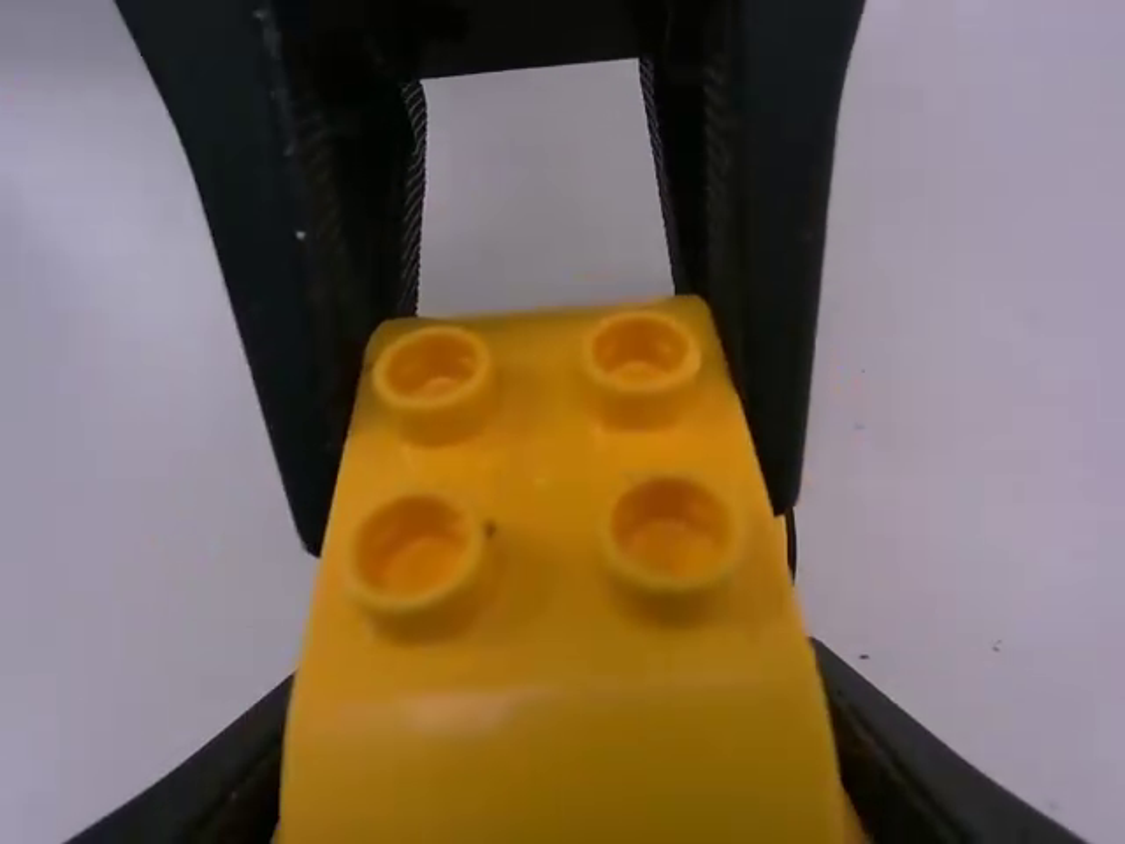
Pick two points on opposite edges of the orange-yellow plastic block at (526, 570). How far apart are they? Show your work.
Physical size ≈ 3.6 cm
Edge pixels: (320, 570), (786, 570)
Apparent size = 786 − 320 = 466 px
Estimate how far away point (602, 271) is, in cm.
16.8
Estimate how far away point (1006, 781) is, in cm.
9.7
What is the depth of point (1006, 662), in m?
0.108
